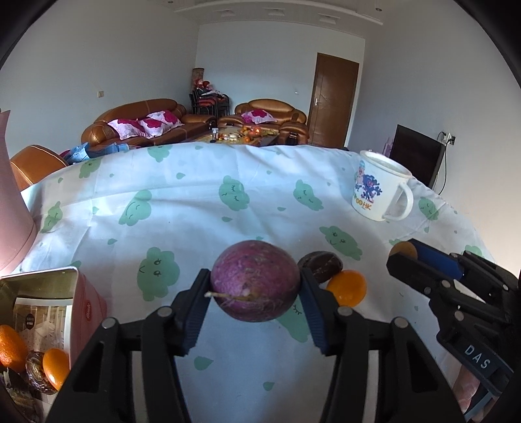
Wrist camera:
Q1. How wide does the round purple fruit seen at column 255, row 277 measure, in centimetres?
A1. approx. 4.8 cm

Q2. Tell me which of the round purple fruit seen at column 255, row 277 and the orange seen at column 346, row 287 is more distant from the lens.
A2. the orange

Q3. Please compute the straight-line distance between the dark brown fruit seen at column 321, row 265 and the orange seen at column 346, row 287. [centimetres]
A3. approx. 3.0 cm

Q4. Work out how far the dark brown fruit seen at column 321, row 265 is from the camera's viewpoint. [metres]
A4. approx. 0.163 m

